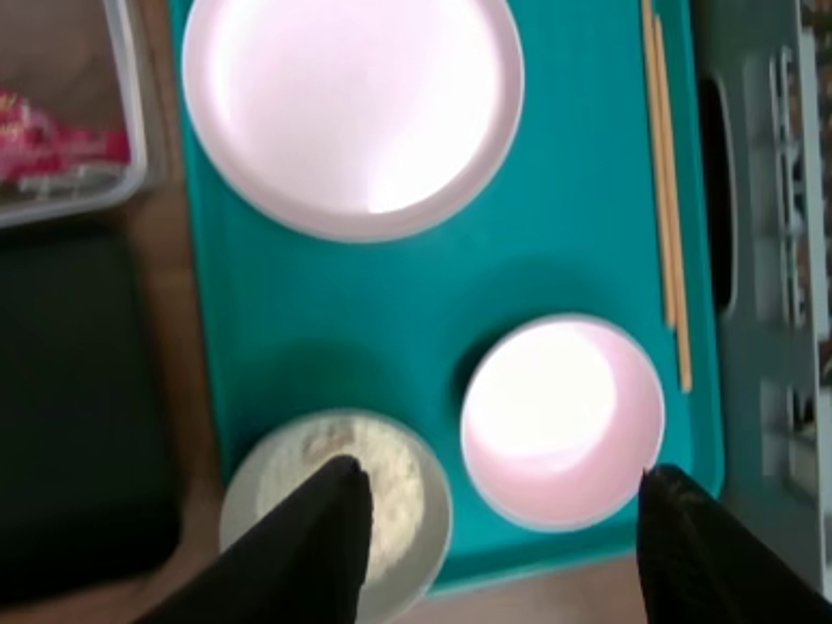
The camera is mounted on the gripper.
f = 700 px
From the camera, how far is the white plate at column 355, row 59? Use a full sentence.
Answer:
The white plate at column 355, row 59 sits about 0.402 meters away.
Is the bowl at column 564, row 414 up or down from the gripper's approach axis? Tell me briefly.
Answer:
It's down in the gripper's frame.
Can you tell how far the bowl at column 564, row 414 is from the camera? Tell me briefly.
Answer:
0.422 meters, roughly.
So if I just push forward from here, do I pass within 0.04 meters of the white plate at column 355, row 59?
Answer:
no
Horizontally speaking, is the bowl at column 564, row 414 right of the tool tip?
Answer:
yes
